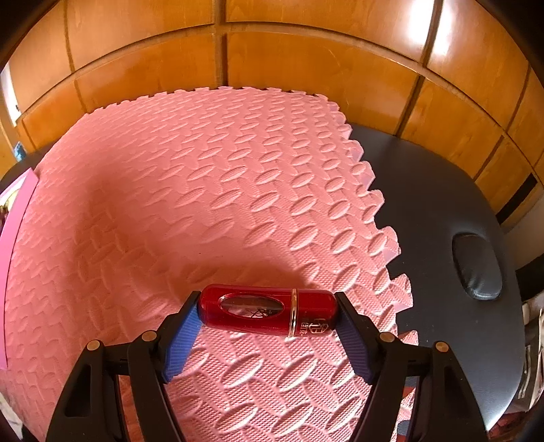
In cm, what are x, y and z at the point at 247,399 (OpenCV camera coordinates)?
(-1.1, 9.3, 9.3)

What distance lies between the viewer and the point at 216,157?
7.73 inches

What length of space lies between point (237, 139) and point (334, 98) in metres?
0.258

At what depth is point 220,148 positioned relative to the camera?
204 millimetres

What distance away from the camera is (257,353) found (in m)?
0.109

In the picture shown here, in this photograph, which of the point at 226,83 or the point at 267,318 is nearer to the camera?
the point at 267,318

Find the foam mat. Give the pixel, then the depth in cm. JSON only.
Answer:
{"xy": [204, 190], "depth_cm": 17.1}

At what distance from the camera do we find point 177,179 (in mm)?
177

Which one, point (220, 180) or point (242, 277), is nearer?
point (242, 277)

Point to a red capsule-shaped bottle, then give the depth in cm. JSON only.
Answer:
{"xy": [267, 311], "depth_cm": 9.6}

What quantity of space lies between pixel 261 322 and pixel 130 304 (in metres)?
0.093

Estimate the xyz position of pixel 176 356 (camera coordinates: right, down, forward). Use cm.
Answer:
(-3.8, 5.0, 7.1)

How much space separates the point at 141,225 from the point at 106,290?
0.060m

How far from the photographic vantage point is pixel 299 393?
9.6cm

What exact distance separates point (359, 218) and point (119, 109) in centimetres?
45.6

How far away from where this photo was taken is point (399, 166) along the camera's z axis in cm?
25.2

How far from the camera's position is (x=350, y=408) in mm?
88

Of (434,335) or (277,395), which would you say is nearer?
(277,395)

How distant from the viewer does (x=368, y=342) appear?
0.232 ft
